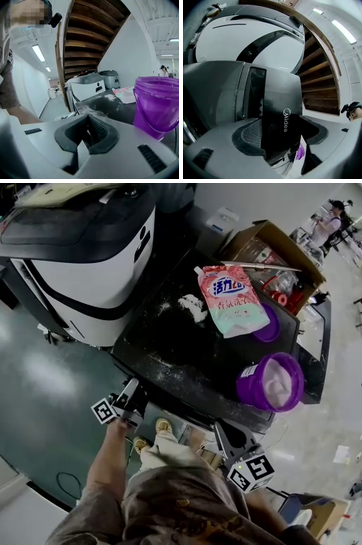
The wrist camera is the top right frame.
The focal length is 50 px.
When the point at 313,68 and the detergent drawer near 281,115 are compared by distance to the camera, the closer is the detergent drawer near 281,115.
The distance from the camera to the point at 316,98 comes out to 1.136 m.
The z-distance from the camera to the point at 319,104 is 1.135 m.
